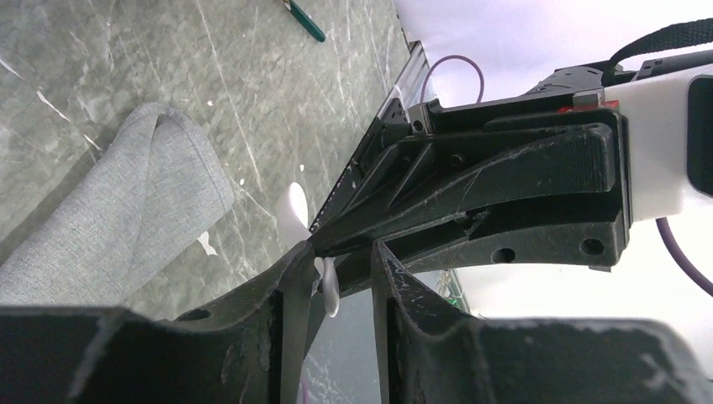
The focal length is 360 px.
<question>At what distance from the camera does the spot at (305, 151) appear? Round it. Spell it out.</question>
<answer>fifty-two centimetres</answer>
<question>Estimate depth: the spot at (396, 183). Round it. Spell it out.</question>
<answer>eighteen centimetres</answer>
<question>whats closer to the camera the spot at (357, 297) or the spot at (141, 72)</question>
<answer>the spot at (141, 72)</answer>
